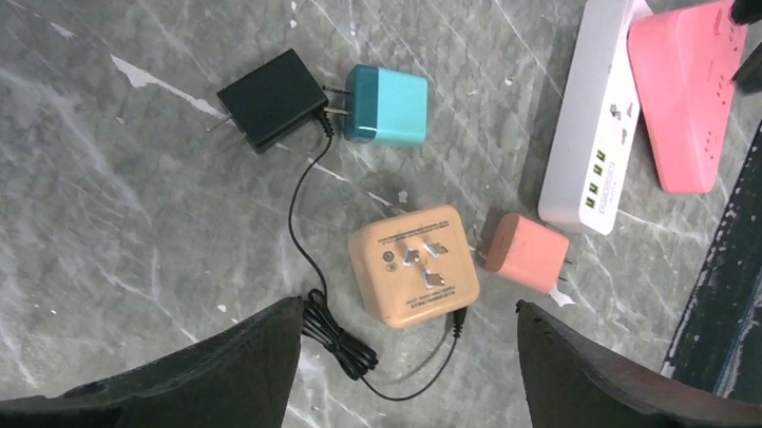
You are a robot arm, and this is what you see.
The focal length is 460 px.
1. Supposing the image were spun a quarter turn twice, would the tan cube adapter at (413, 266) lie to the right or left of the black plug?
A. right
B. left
B
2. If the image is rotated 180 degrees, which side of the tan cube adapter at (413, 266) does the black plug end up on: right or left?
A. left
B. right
B
